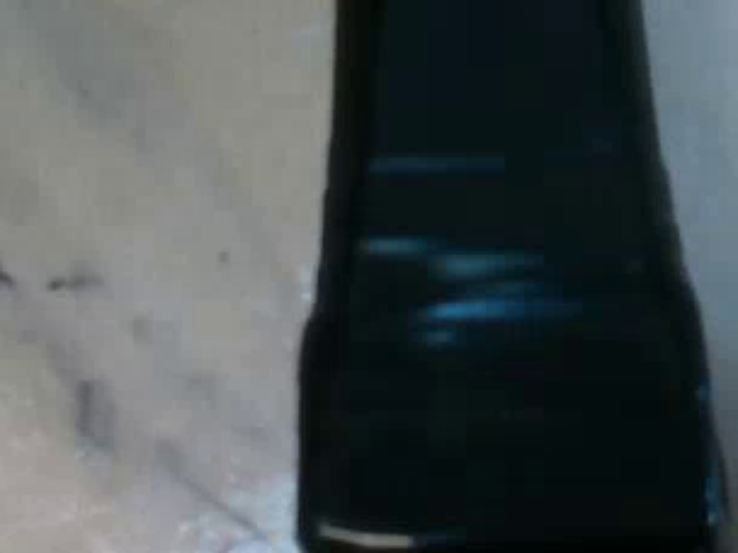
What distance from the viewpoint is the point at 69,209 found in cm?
14.0

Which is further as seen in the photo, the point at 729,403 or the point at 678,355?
the point at 729,403

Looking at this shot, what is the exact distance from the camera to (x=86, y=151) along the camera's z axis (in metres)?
0.141

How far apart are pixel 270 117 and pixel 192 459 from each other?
0.033 metres

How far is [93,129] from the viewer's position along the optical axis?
14.2 cm

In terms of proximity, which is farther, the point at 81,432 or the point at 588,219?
the point at 81,432

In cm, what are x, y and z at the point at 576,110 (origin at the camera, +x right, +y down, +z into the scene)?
(1.4, -1.1, 9.7)

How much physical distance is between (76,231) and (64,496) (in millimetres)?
24

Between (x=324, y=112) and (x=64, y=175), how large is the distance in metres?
0.025

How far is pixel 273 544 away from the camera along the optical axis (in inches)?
5.25

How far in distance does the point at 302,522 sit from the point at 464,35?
0.114 ft

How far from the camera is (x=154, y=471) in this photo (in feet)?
0.444

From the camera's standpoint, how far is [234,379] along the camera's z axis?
0.448ft

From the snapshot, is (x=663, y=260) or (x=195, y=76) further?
(x=195, y=76)

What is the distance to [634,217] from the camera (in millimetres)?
94

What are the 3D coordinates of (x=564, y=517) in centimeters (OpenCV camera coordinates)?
(1.1, 1.4, 8.6)

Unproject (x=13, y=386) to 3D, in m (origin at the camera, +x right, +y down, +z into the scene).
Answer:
(-0.032, 0.010, 0.138)

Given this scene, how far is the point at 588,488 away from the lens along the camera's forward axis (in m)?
0.087

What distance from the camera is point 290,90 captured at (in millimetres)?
141

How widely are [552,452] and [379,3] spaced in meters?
0.034
